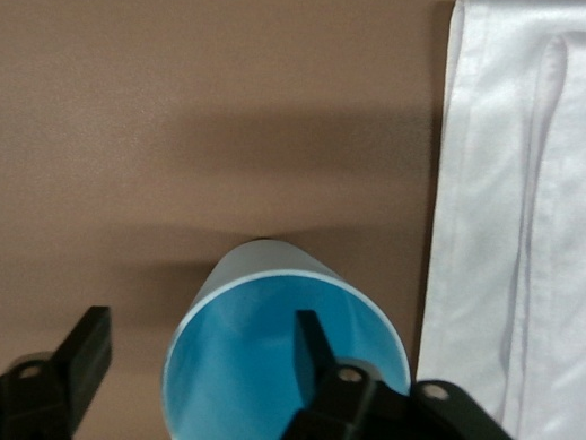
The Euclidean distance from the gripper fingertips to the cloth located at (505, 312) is 153 mm.
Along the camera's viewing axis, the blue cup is 191 mm out.
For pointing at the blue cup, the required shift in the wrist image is down.
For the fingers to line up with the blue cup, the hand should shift 10 mm right.
